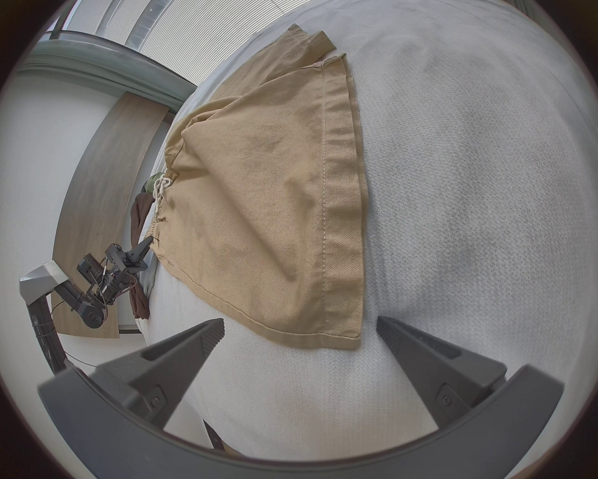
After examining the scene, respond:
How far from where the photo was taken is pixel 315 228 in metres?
0.10

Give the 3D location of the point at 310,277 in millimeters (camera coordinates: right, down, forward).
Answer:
(7, 22, 92)

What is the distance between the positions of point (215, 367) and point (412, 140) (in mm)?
259

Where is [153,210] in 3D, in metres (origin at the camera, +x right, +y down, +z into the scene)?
(-0.365, -0.073, 0.326)

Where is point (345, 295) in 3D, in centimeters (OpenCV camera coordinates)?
(2.4, 2.9, 8.1)

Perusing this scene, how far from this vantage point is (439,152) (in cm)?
6.2

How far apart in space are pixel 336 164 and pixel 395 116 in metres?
0.05

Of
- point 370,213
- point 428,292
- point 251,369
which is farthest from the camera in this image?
point 251,369

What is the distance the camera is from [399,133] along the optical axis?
76mm

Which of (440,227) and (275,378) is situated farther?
(275,378)

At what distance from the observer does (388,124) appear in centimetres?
8.0

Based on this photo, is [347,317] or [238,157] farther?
[238,157]

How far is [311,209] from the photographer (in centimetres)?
9.7

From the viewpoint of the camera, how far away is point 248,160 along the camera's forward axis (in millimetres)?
125

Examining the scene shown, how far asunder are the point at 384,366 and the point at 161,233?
420mm

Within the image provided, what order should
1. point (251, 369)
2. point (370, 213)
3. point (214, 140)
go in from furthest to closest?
point (214, 140) → point (251, 369) → point (370, 213)

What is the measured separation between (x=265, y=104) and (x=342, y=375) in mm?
224

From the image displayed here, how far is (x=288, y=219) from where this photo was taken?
0.349ft

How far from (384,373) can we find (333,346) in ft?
0.10

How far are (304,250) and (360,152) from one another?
0.07 meters

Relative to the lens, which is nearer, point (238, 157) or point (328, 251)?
point (328, 251)

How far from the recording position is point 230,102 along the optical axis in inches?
6.74

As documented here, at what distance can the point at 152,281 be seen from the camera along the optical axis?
33.5 centimetres
